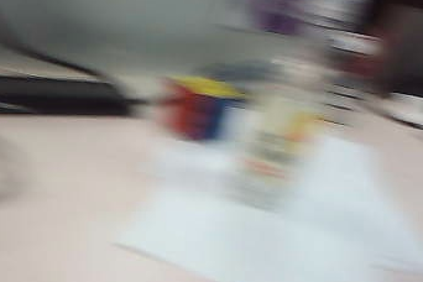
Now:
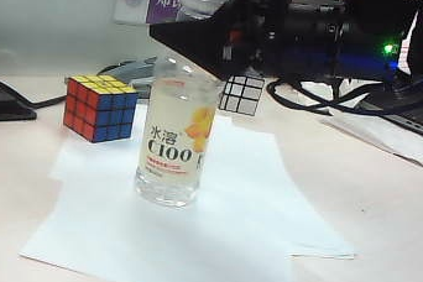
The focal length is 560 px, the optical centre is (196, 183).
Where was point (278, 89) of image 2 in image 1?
[376, 100]
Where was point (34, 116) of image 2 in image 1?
[139, 113]
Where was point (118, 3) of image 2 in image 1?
[227, 8]
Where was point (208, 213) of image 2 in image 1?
[296, 219]
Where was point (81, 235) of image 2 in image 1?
[173, 229]
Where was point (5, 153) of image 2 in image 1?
[108, 146]
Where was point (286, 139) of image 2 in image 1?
[381, 151]
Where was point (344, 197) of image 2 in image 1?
out of view
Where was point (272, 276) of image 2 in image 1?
out of view
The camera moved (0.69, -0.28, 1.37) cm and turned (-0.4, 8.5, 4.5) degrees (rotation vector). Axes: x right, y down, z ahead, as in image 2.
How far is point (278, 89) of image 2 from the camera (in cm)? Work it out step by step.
Same point in image 1: (376, 100)
Lens distortion: small
Without the rotation = (376, 100) rotated by (0.4, -8.5, -4.5) degrees = (281, 89)
Shift in x = 281 - 278 = 3 px, too small to triangulate
Depth by eye ≈ 104.7 cm
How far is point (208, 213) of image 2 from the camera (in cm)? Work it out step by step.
Same point in image 1: (296, 219)
Lens distortion: small
Without the rotation = (296, 219) rotated by (0.4, -8.5, -4.5) degrees = (214, 210)
Shift in x = 214 - 208 = 6 px, too small to triangulate
Depth by eye ≈ 53.9 cm
